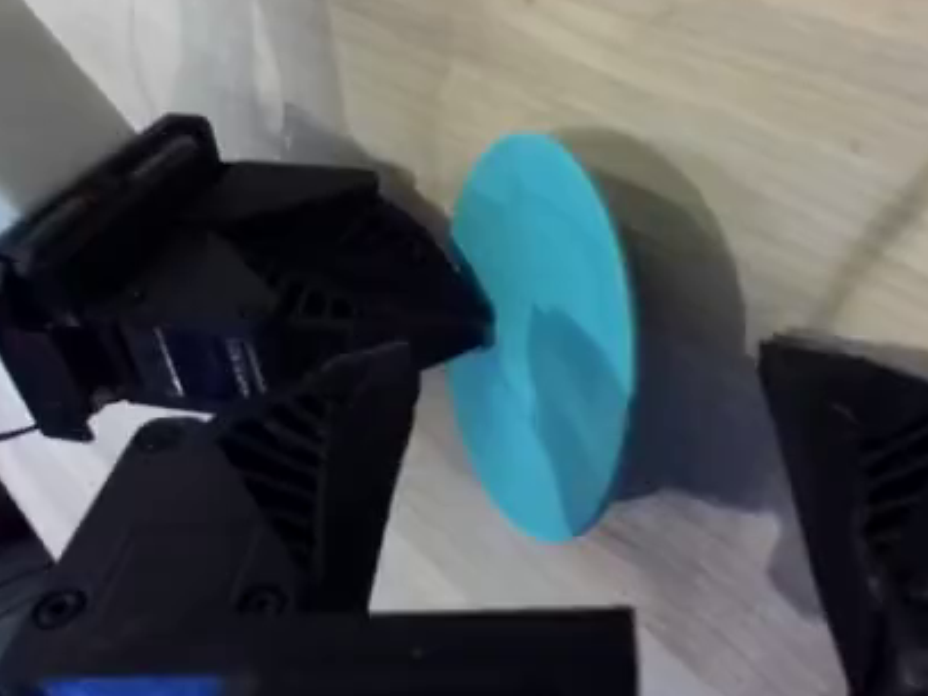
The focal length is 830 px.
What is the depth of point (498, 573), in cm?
29.4
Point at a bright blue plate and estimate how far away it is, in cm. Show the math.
Pixel: (539, 386)
Opposite edges: (542, 135), (542, 537)
Span in pixels = 537 - 135 = 402 px
Actual span ~ 11.3 cm
Distance from the camera = focal length * actual span / span in pixels = 830 * 11.3 / 402 = 23.3 cm
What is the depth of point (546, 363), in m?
0.236
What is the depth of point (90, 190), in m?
0.246
